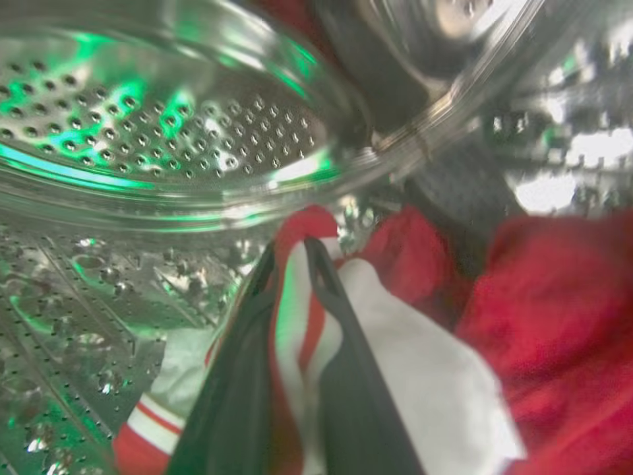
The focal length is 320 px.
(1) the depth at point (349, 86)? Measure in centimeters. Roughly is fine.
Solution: 28
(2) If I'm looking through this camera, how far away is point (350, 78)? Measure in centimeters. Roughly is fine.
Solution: 28
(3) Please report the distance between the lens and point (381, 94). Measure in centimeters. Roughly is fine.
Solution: 29
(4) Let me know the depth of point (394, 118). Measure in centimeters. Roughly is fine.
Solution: 31
